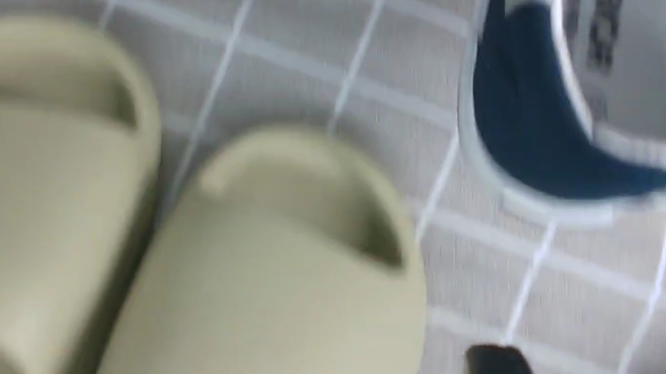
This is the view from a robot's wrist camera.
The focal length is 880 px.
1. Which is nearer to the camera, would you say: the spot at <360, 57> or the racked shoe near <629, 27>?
the racked shoe near <629, 27>
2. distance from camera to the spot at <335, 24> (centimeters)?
about 35.6 cm
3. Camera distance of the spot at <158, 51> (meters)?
about 0.352 m
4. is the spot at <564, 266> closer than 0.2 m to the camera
no
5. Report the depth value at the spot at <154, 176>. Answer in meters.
about 0.314 m
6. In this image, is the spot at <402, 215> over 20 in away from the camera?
no
